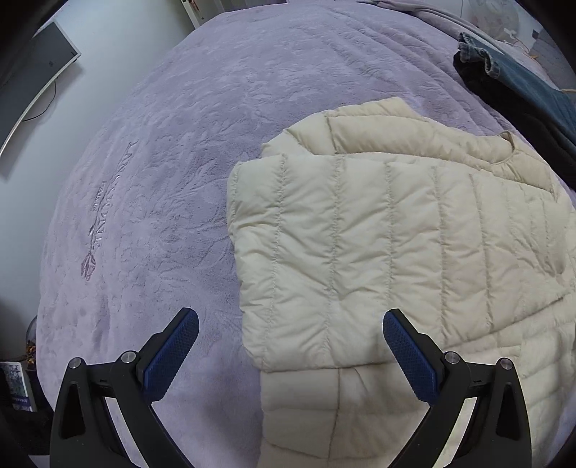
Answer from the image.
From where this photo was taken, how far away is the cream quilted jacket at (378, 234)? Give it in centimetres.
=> 13.7 centimetres, roughly.
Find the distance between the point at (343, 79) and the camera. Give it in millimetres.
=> Depth: 249 millimetres.
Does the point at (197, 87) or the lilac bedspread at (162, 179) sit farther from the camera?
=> Farther: the point at (197, 87)
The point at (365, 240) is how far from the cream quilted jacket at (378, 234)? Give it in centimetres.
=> My estimate is 1.0 centimetres.
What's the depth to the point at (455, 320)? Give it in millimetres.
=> Around 107 millimetres.
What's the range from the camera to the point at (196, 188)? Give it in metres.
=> Roughly 0.218 metres.
